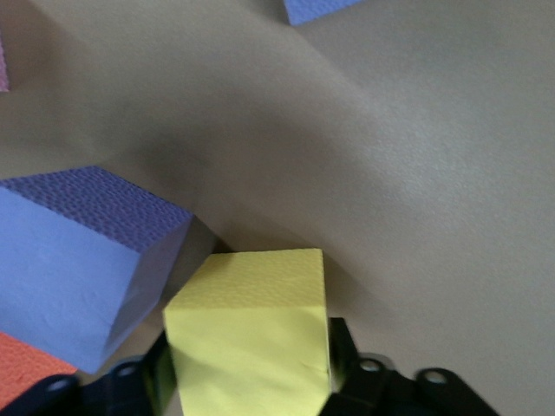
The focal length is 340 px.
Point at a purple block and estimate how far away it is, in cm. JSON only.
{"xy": [82, 261], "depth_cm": 12.3}
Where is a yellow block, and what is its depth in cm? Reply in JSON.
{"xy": [252, 333], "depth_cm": 12.2}
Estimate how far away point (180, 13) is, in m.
0.154
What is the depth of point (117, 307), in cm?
12.6
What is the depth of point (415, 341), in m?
0.180
